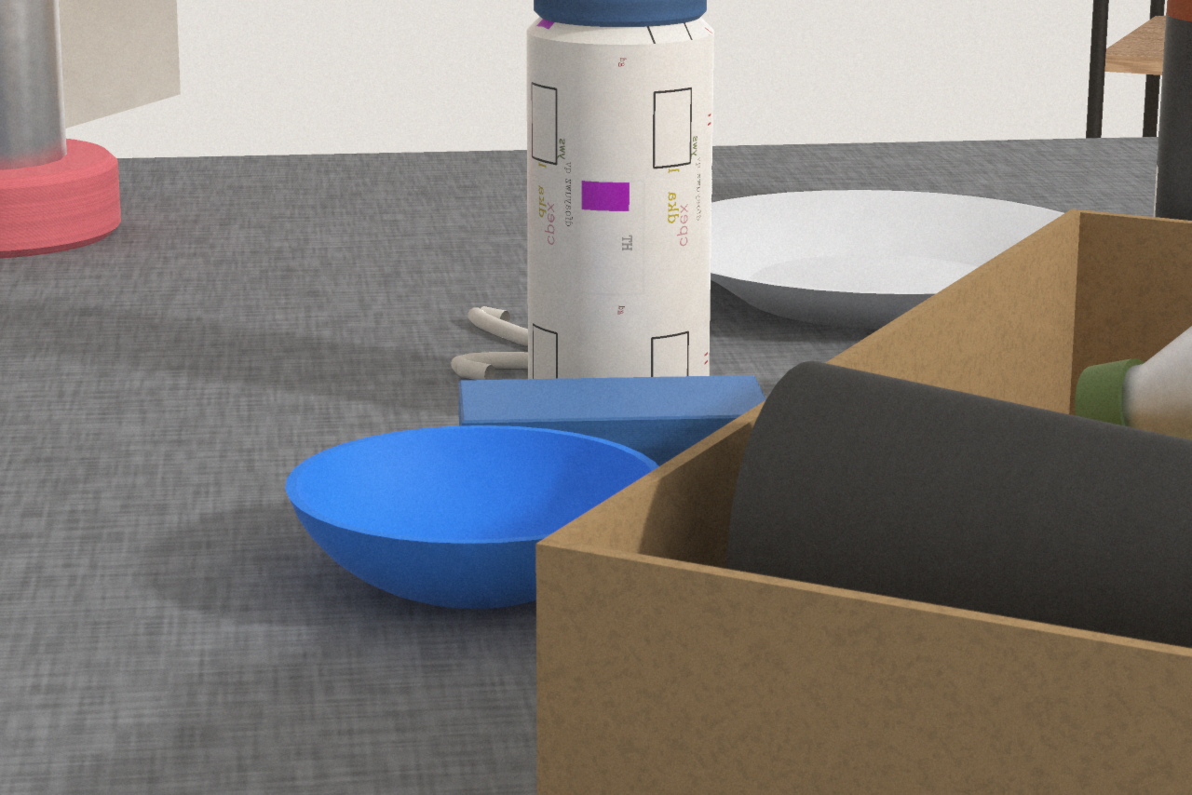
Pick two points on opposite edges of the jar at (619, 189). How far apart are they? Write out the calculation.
True size ≈ 6.2 cm
Endpoints: (527, 189), (711, 189)
Size in the image = 711 − 527 = 184 px
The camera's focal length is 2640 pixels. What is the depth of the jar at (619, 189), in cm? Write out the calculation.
Depth = focal length × true size / size in the image = 2640 × 6.2 / 184 = 89.0 cm
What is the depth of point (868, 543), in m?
0.575
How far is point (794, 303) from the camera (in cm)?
102.1
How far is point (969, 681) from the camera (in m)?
0.521
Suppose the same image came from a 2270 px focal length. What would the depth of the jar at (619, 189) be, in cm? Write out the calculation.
Depth = focal length × true size / size in the image = 2270 × 6.2 / 184 = 76.5 cm
